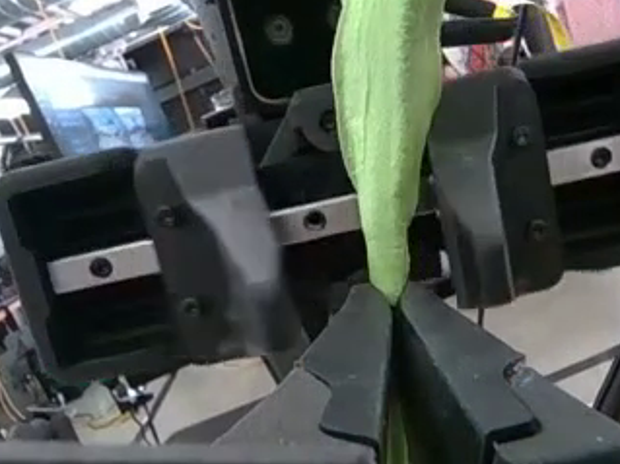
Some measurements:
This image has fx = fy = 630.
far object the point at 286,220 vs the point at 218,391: The point at 218,391.
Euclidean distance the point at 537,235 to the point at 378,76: 0.08 meters.
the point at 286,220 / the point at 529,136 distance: 0.07 meters.
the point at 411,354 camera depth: 0.09 meters.
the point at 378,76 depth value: 0.10 meters.
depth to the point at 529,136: 0.16 meters.
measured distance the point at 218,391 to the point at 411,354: 3.78 meters.
